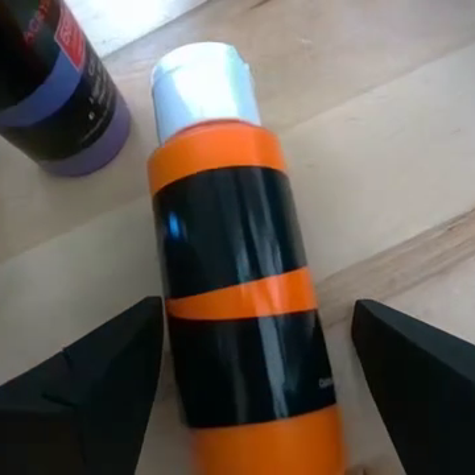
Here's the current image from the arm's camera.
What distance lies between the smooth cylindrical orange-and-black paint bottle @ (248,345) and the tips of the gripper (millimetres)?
Looks like 29 mm.
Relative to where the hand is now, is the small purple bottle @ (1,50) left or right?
left
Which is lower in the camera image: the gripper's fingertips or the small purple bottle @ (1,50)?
The gripper's fingertips are lower in the camera image.
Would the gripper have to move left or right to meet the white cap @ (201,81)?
My answer: left.
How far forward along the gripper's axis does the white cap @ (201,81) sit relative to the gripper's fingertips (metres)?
Something like 0.006 m.
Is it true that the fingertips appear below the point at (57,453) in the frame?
No.
